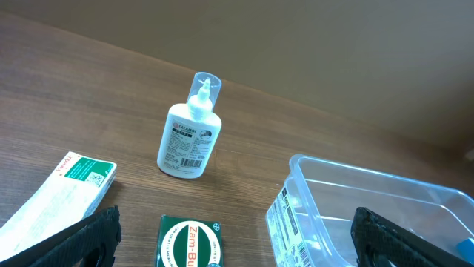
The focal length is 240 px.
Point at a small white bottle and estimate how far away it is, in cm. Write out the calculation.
Position in the image: (187, 137)
Opposite edges: (167, 118), (219, 132)
Apparent size = √((219 - 167)² + (132 - 118)²) = 54 px
Physical size ≈ 6.1 cm
Depth = focal length × physical size / apparent size = 240 × 6.1 / 54 = 27.1 cm
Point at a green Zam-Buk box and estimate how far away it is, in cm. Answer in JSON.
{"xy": [191, 241], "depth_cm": 22.5}
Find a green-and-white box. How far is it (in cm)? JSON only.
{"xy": [63, 188], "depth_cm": 21.9}
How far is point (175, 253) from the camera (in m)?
0.212
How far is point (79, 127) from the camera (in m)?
0.317
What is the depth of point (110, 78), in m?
0.429
